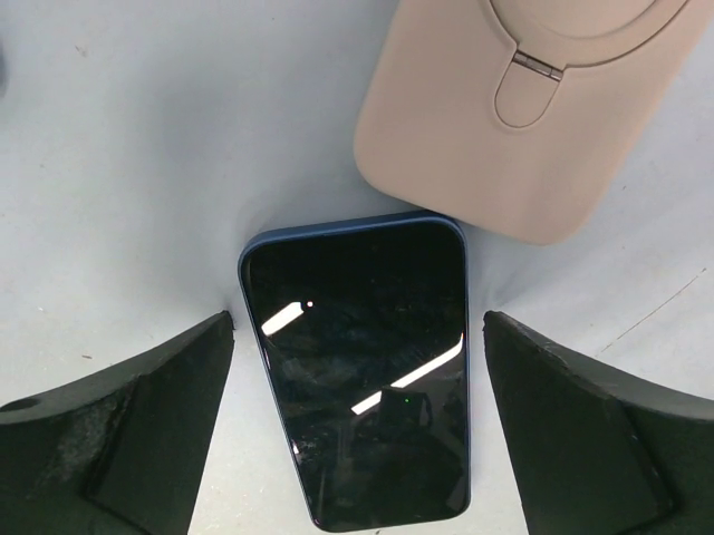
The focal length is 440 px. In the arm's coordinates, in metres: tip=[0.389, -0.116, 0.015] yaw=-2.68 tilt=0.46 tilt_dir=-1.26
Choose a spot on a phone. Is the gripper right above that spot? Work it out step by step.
Phone: pixel (358, 303)
Spot straight below the gripper: (355, 322)
Offset right in the picture ≈ 0.001 m
Offset up in the picture ≈ 0.012 m
Picture right, in the arm's axes = (cos(yaw), sin(yaw)) = (cos(-2.68), sin(-2.68)) = (-0.895, -0.445)
Picture up, in the arm's axes = (-sin(yaw), cos(yaw)) = (0.445, -0.895)
Move = offset right × picture right + offset up × picture up = 0.001 × (-0.895, -0.445) + 0.012 × (0.445, -0.895) = (0.004, -0.011) m
New position = tip + move = (0.389, -0.116) + (0.004, -0.011) = (0.393, -0.127) m
Length of the move = √(0.004² + (-0.011)²) = 0.012 m
Lined up (within 0.02 m)? 0.012 < 0.02, so yes
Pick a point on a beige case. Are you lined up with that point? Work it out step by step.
Beige case: pixel (507, 108)
Spot straight below the gripper: (355, 322)
Offset right in the picture ≈ 0.043 m
Offset up in the picture ≈ 0.069 m
Picture right, in the arm's axes = (cos(yaw), sin(yaw)) = (cos(-2.68), sin(-2.68)) = (-0.895, -0.445)
Picture up, in the arm's axes = (-sin(yaw), cos(yaw)) = (0.445, -0.895)
Move = offset right × picture right + offset up × picture up = 0.043 × (-0.895, -0.445) + 0.069 × (0.445, -0.895) = (-0.008, -0.081) m
New position = tip + move = (0.389, -0.116) + (-0.008, -0.081) = (0.381, -0.197) m
Length of the move = √((-0.008)² + (-0.081)²) = 0.081 m
Lined up (within 0.02 m)? 0.081 ≥ 0.02, so no
